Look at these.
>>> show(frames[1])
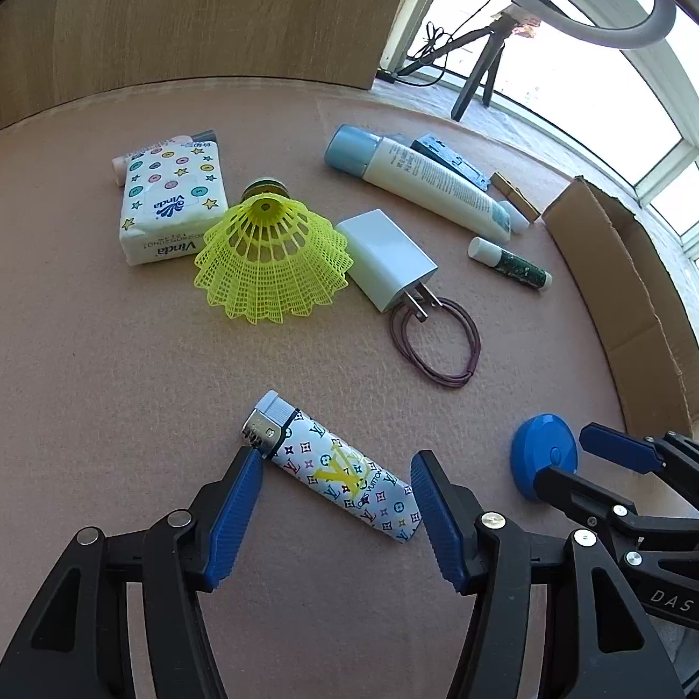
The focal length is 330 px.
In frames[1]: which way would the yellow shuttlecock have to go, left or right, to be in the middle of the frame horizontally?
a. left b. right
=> b
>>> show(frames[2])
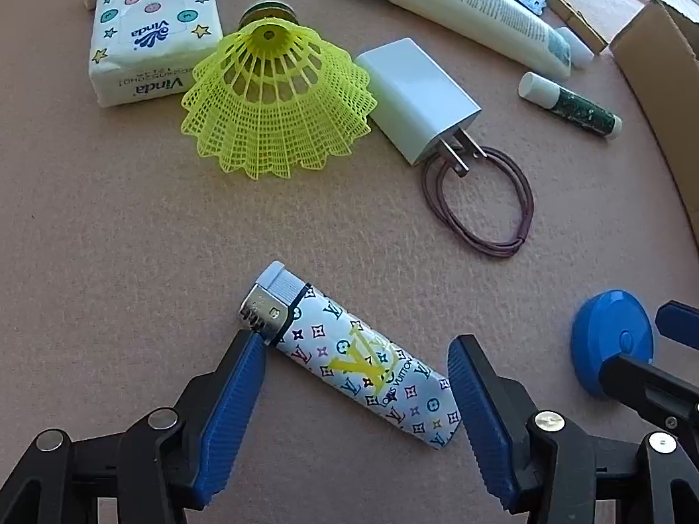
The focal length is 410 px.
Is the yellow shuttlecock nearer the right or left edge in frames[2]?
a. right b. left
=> b
